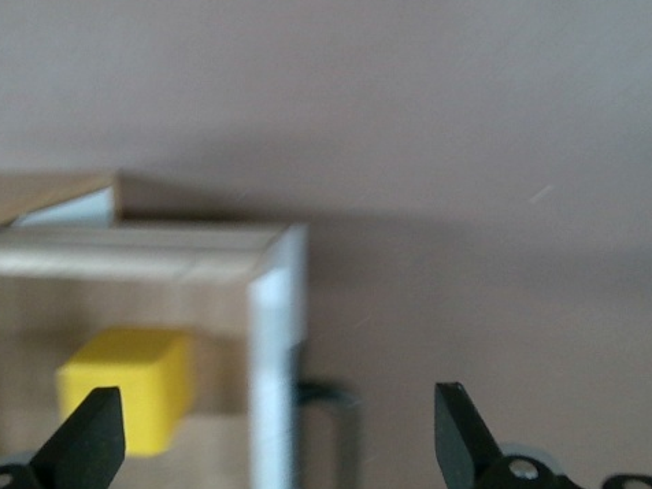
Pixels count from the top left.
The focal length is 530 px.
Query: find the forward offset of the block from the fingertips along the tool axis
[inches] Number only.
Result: 4.6
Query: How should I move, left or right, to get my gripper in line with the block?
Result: left
